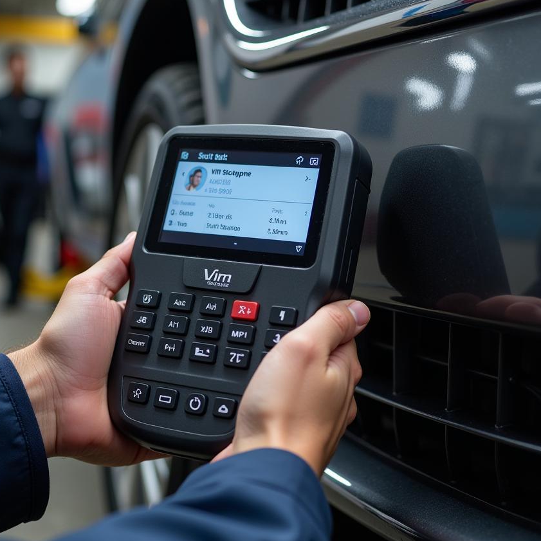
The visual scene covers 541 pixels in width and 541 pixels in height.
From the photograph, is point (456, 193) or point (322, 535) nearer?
point (322, 535)

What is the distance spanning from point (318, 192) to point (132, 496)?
2.61 ft

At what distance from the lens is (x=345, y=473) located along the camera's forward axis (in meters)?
0.76

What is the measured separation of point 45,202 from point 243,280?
25.6 ft

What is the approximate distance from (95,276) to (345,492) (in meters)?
0.36

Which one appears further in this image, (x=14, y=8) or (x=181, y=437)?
(x=14, y=8)

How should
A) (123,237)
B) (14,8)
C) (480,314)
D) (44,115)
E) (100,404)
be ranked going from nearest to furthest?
(480,314) → (100,404) → (123,237) → (44,115) → (14,8)

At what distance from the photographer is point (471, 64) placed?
619 mm

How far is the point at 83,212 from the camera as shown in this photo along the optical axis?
243 centimetres

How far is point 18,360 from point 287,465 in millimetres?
432

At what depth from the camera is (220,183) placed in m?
0.78

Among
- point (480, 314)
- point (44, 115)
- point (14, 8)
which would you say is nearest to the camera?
point (480, 314)

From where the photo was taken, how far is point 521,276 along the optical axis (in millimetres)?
587

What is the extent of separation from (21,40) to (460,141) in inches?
643

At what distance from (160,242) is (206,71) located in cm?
35

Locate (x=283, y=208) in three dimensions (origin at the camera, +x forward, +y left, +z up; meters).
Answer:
(0.73, -0.01, 0.06)

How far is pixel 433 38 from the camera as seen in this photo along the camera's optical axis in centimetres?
66

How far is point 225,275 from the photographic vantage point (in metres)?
0.73

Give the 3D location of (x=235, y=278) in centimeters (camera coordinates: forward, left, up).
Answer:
(72, 3, -1)

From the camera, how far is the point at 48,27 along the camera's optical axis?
15153 mm

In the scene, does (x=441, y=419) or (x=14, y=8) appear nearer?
(x=441, y=419)

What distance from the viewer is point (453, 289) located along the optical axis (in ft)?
2.12

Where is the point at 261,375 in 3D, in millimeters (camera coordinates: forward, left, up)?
(580, 7, -84)
